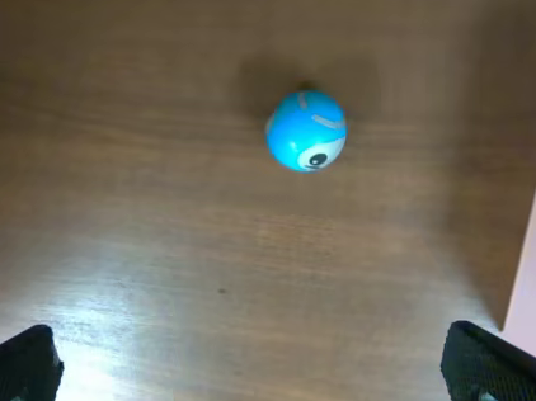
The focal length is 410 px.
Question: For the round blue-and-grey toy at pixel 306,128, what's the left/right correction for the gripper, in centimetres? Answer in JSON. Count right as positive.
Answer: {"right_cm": 3.6}

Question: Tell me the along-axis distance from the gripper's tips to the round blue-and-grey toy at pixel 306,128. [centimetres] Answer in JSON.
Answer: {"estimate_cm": 20.8}

